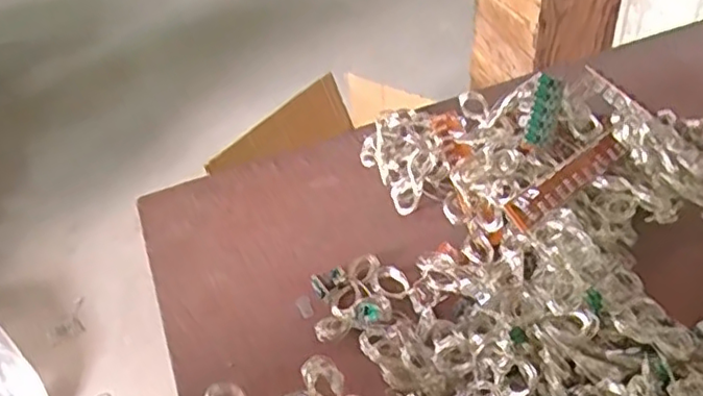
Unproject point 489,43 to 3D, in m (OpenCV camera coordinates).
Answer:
(0.292, -0.327, 1.377)

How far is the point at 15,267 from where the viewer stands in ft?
4.861

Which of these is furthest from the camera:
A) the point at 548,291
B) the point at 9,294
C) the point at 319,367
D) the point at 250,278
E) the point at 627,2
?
the point at 9,294

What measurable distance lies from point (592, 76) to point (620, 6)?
852 millimetres

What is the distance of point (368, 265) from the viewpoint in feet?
1.466

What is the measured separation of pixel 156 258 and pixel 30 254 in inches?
46.82

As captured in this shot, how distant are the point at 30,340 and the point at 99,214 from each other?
1.146 feet

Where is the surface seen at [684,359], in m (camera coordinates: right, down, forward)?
(0.169, 0.082, 0.330)

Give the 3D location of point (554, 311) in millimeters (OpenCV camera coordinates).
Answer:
(106, 59, 340)

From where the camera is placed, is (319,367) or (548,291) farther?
(548,291)

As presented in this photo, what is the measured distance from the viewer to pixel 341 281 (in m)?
0.437

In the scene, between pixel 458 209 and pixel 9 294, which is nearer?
pixel 458 209

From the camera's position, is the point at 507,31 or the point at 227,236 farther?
the point at 507,31

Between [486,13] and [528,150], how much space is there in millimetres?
996

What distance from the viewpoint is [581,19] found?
1.241 m

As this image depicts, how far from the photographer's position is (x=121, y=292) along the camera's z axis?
1393mm

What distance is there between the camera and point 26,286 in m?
1.484

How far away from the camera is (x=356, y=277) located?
1.446 ft

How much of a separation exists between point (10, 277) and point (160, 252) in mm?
1190

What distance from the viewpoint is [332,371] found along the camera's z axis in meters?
0.269

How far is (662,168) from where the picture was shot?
1.444 ft

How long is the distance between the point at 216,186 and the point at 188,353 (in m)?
0.160

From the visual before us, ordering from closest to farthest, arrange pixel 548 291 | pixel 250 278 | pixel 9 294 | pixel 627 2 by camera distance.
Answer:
pixel 548 291
pixel 250 278
pixel 627 2
pixel 9 294
